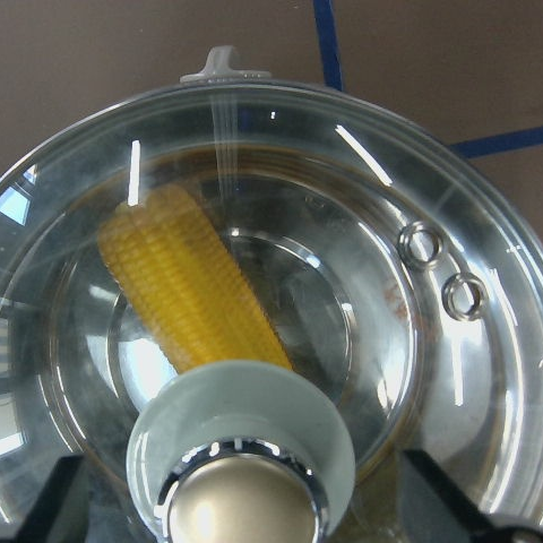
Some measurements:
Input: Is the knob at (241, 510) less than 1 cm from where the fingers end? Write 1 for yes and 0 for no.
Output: 0
